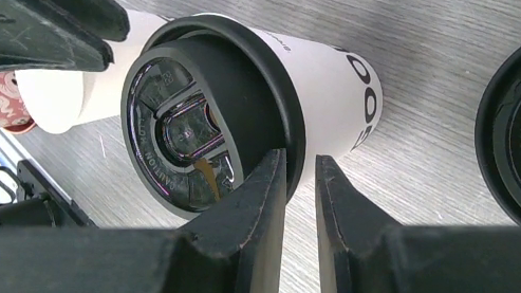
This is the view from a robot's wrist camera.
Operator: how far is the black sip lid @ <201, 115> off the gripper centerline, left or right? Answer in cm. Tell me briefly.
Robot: 3.6 cm to the left, approximately.
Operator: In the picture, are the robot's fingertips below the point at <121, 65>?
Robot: Yes.
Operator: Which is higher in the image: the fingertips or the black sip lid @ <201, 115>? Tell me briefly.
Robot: The black sip lid @ <201, 115> is higher in the image.
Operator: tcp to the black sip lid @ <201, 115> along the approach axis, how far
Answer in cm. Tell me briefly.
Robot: It's 1.6 cm.
